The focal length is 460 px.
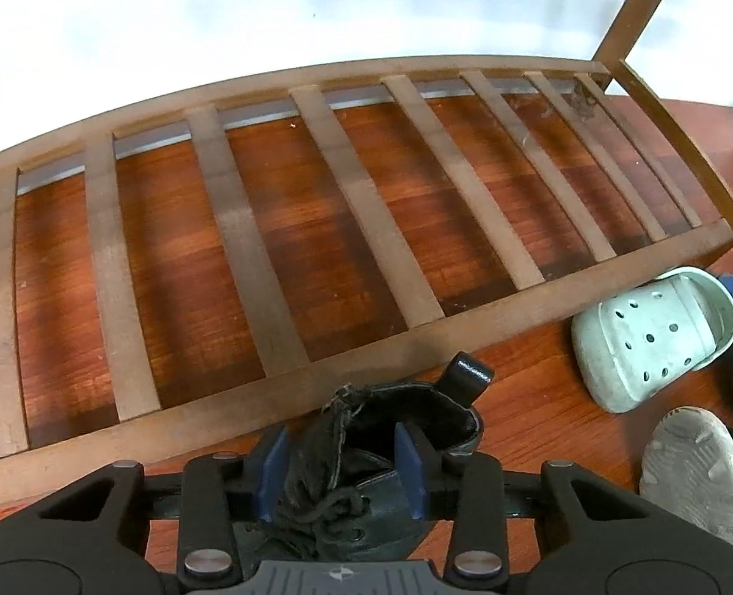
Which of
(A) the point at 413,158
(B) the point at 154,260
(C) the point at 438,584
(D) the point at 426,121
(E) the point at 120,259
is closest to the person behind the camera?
(C) the point at 438,584

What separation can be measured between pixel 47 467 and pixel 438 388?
170mm

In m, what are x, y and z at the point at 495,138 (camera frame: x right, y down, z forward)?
(0.115, -0.142, 0.379)

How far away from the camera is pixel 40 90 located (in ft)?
0.71

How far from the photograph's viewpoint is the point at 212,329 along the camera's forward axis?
254mm

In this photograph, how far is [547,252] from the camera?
0.33 meters

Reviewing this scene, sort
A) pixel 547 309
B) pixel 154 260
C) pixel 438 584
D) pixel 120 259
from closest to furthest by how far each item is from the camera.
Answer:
pixel 438 584 < pixel 120 259 < pixel 547 309 < pixel 154 260

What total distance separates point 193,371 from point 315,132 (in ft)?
0.53

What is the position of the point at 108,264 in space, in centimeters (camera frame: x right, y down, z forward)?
(-13.2, -1.9, 20.9)

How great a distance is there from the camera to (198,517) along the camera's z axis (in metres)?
0.07

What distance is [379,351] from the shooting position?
20.8cm

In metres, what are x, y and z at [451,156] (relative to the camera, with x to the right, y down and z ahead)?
(0.055, -0.092, 0.285)

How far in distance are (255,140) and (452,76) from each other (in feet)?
0.54

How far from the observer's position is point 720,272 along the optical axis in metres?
0.37

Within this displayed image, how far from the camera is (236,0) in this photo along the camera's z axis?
9.26 inches

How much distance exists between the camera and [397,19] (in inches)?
11.68

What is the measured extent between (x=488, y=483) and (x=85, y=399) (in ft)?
0.75

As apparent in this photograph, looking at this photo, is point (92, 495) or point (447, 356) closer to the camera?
point (92, 495)

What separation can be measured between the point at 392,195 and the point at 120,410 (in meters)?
0.23

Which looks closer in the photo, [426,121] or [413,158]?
[426,121]

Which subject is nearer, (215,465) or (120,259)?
(215,465)

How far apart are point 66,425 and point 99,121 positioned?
19.3cm

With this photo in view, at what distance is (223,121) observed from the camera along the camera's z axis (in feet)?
1.05
